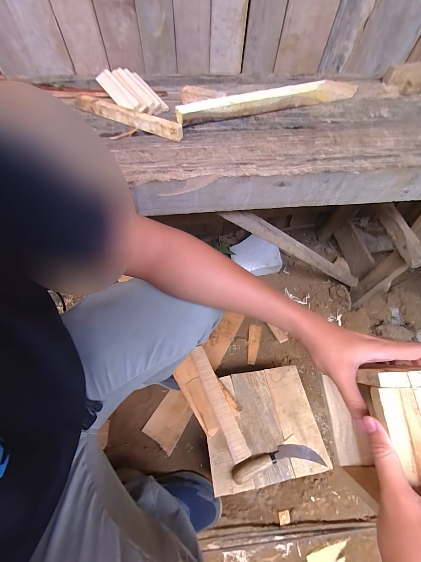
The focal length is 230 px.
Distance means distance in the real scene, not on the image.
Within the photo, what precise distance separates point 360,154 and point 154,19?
1.769 ft

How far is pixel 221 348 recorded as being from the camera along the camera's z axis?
772mm

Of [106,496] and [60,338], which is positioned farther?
[106,496]

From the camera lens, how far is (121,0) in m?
0.497

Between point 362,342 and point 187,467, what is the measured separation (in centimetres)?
56.3

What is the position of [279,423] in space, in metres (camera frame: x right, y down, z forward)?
(0.169, 0.346, 0.558)

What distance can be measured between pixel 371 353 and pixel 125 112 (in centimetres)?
50.9

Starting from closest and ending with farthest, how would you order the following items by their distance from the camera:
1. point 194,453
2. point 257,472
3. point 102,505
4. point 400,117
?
point 102,505, point 400,117, point 257,472, point 194,453

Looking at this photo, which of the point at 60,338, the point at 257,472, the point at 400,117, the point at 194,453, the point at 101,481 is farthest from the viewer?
the point at 194,453

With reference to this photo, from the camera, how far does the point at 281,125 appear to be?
0.420 metres

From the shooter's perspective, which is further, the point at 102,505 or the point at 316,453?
the point at 316,453

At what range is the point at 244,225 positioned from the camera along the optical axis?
1.620 ft

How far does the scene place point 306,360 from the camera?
745mm

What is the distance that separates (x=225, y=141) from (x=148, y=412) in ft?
2.250

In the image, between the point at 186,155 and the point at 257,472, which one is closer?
the point at 186,155

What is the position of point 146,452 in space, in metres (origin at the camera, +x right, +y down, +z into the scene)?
(-0.167, 0.444, 0.593)

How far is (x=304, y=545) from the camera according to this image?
54.7 cm

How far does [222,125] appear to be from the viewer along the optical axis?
1.338 feet

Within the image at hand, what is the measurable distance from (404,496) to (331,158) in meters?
0.422

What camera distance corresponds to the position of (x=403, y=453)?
0.216 meters

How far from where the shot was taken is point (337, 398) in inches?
13.90

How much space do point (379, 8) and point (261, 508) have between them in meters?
1.169

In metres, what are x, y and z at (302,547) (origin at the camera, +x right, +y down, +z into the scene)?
(0.222, 0.637, 0.548)
